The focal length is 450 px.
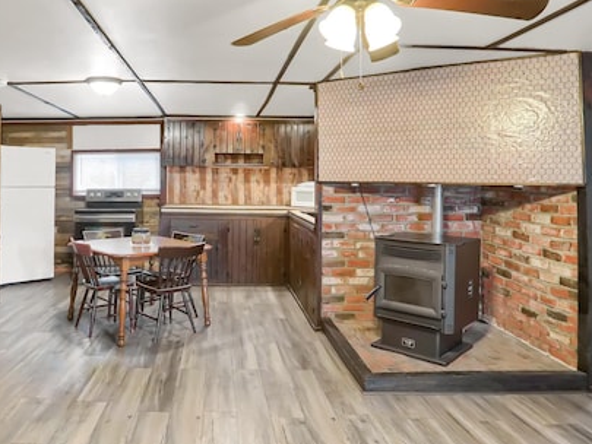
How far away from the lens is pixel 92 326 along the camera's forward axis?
143 inches

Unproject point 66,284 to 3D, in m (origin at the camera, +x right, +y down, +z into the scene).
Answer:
(-2.90, 0.79, 5.37)

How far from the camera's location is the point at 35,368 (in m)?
2.90

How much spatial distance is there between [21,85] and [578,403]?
15.9ft

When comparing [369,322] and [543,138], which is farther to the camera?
[369,322]

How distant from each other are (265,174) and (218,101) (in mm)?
1646

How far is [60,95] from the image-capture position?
4.25 metres

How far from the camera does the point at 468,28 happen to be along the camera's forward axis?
2.69m

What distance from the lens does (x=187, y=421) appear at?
95.0 inches

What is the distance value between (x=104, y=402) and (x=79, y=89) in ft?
9.63

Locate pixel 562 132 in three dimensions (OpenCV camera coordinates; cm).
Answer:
(167, -58, 313)

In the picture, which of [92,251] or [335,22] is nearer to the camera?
[335,22]

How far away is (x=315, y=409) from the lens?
2652 mm

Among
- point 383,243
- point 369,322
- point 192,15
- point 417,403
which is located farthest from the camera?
point 369,322

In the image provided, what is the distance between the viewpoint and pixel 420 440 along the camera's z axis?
7.93 ft

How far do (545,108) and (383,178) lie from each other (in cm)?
112

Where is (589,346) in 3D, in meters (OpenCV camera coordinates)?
(1.80, 0.77, 3.14)

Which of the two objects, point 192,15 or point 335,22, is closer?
point 335,22

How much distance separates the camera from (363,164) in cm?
368

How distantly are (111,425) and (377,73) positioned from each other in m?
3.05

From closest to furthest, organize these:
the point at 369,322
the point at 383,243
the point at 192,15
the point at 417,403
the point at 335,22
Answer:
the point at 335,22 < the point at 192,15 < the point at 417,403 < the point at 383,243 < the point at 369,322

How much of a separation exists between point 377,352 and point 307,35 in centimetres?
220

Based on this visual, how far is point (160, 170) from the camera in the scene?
6.00 m
